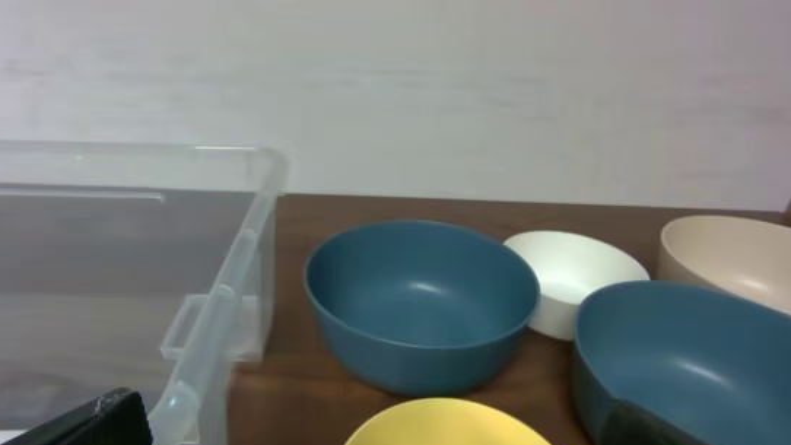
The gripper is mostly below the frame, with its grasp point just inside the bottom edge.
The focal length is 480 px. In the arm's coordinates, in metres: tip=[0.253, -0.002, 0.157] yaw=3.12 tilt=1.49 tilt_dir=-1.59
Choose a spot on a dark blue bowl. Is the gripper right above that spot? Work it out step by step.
Dark blue bowl: pixel (423, 292)
Where the gripper would land: below the image
Gap right in the image ~ 0.046 m
Gap up in the image ~ 0.277 m
Image right, in the arm's axes = (cos(yaw), sin(yaw)) = (cos(3.12), sin(3.12)) = (-1.000, 0.022)
Image up, in the arm's axes = (-sin(yaw), cos(yaw)) = (-0.022, -1.000)
Move = gap right * image right + gap up * image up = 0.046 * (-1.000, 0.022) + 0.277 * (-0.022, -1.000) = (-0.052, -0.276) m
Goal = tip + move = (0.253, -0.002) + (-0.052, -0.276) = (0.201, -0.278) m
Distance to move = sqrt((-0.052)**2 + (-0.276)**2) = 0.281 m
Lined up (within 0.02 m)? 0.281 >= 0.02, so no
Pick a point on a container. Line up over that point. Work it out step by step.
Container: pixel (89, 247)
Where the gripper would land: below the image
Gap right in the image ~ -0.227 m
Gap up in the image ~ 0.271 m
Image right, in the arm's axes = (cos(yaw), sin(yaw)) = (cos(3.12), sin(3.12)) = (-1.000, 0.022)
Image up, in the arm's axes = (-sin(yaw), cos(yaw)) = (-0.022, -1.000)
Move = gap right * image right + gap up * image up = -0.227 * (-1.000, 0.022) + 0.271 * (-0.022, -1.000) = (0.221, -0.276) m
Goal = tip + move = (0.253, -0.002) + (0.221, -0.276) = (0.474, -0.278) m
Distance to move = sqrt(0.221**2 + (-0.276)**2) = 0.354 m
Lined up to begin with (within 0.02 m)? 0.354 >= 0.02, so no
